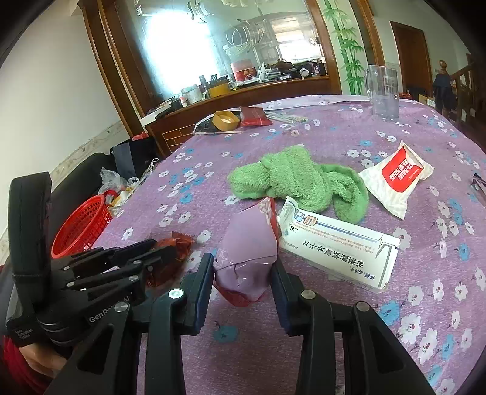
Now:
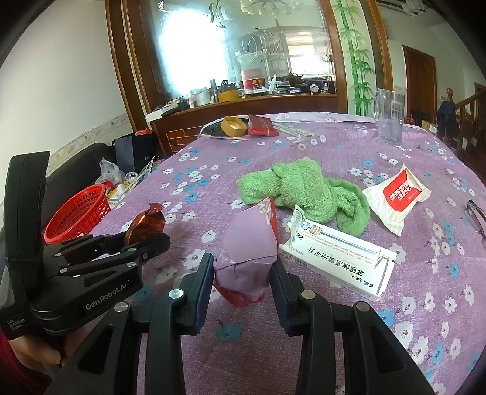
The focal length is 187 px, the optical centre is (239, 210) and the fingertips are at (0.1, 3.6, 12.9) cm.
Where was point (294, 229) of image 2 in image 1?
[286, 221]
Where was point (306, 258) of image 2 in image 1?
[300, 252]
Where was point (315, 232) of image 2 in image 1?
[310, 223]
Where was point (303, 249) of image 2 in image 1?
[298, 242]
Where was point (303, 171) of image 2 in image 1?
[290, 160]
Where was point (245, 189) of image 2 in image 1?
[236, 185]
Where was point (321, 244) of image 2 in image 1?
[317, 235]
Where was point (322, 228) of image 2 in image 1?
[317, 218]
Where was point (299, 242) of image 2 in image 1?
[293, 235]
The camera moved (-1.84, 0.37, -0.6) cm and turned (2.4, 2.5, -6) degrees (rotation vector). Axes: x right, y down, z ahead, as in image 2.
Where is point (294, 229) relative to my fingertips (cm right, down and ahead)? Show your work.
Match in image 1: (286, 221)
Lens distortion: too large to triangulate
Depth by eye ≈ 17.3 cm
Right of the camera ≈ 5.3 cm
Down from the camera ≈ 1.8 cm
From the fingertips = (right, down, depth) − fingertips = (5.3, 1.8, 17.3) − (0.1, 3.6, 12.9) = (5.2, -1.8, 4.4) cm
Between the fingers? no
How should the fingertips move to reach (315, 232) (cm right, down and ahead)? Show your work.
Match in image 1: (310, 223)
Lens distortion: too large to triangulate
Depth by eye ≈ 17.5 cm
Right of the camera ≈ 7.6 cm
Down from the camera ≈ 2.2 cm
From the fingertips = (right, down, depth) − fingertips = (7.6, 2.2, 17.5) − (0.1, 3.6, 12.9) = (7.5, -1.4, 4.6) cm
Between the fingers? no
